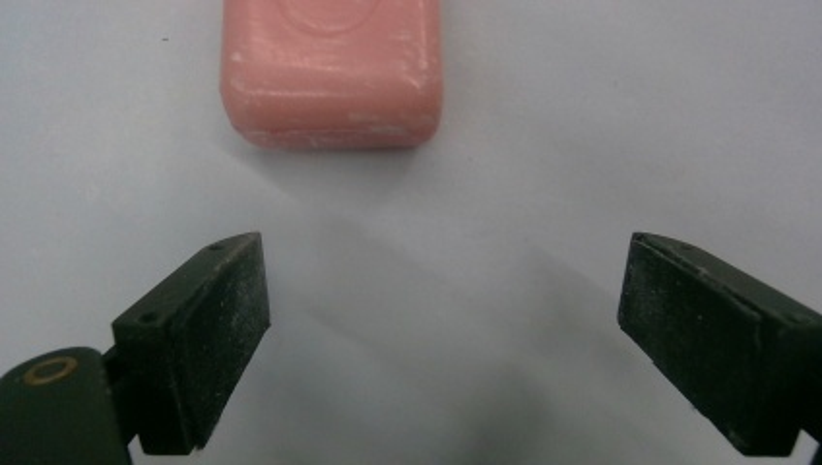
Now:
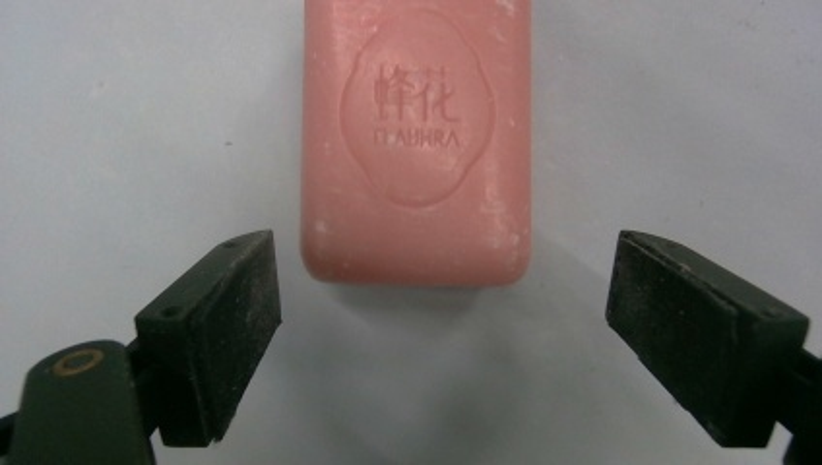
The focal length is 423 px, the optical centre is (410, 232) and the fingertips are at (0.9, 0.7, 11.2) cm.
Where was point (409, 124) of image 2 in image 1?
out of view
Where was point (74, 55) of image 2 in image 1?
out of view
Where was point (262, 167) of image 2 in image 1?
[198, 60]
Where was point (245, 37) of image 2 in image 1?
out of view
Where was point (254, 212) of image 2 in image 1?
[189, 101]
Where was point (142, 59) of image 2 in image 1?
out of view
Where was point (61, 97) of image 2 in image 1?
out of view
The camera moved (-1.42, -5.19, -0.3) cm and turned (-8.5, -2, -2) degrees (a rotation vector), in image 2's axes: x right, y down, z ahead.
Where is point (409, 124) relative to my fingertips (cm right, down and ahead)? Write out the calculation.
Same point in image 1: out of view, so can't triangulate
Depth by eye ≈ 8.8 cm
Right of the camera = (x − centre x) × depth ÷ focal length = (409 − 410) × 8.8 ÷ 423 = 0.0 cm
Down from the camera = (y − centre y) × depth ÷ focal length = (124 − 232) × 8.8 ÷ 423 = -2.2 cm
Offset = (right, down, depth) − fingertips = (0.0, -2.2, 8.8) − (0.9, 0.7, 11.2) = (-0.9, -2.9, -2.4) cm
Between the fingers? no
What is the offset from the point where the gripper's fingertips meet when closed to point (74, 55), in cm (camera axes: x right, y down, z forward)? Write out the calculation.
Same point in image 1: out of view, so can't triangulate
Depth by eye ≈ 11.9 cm
Right of the camera = (x − centre x) × depth ÷ focal length = (74 − 410) × 11.9 ÷ 423 = -9.5 cm
Down from the camera = (y − centre y) × depth ÷ focal length = (55 − 232) × 11.9 ÷ 423 = -5.0 cm
Offset = (right, down, depth) − fingertips = (-9.5, -5.0, 11.9) − (0.9, 0.7, 11.2) = (-10.4, -5.7, 0.7) cm
Between the fingers? no
